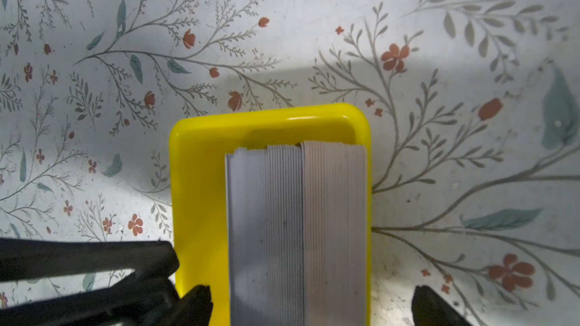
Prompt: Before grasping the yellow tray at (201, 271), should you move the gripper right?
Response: No

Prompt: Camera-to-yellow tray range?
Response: About 11.3 centimeters from the camera.

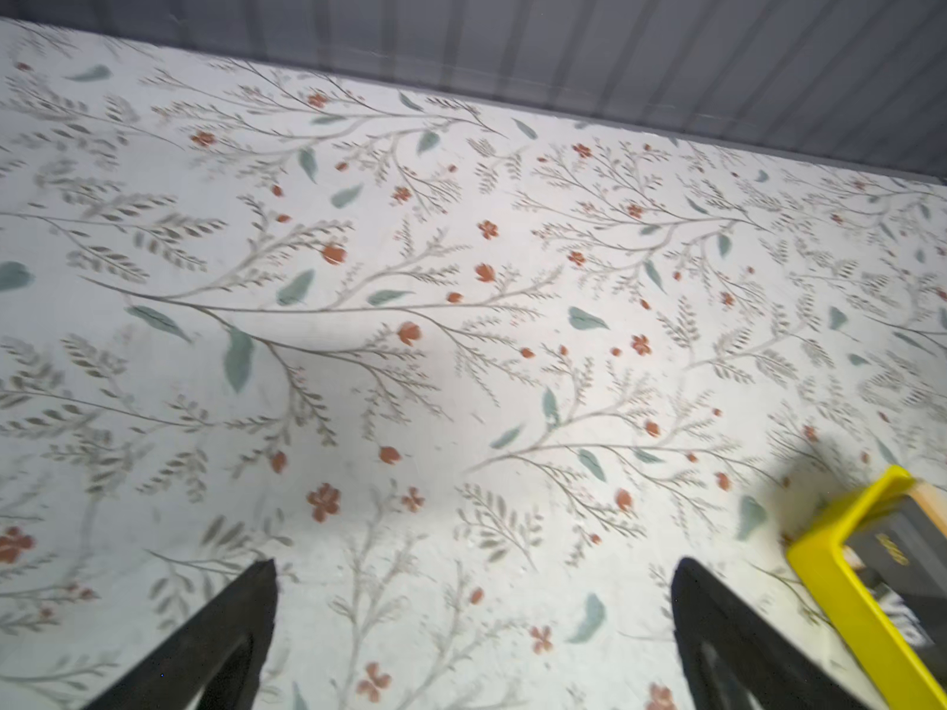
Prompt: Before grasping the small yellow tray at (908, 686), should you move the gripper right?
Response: Yes

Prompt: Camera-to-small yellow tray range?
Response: About 21.1 centimeters from the camera.

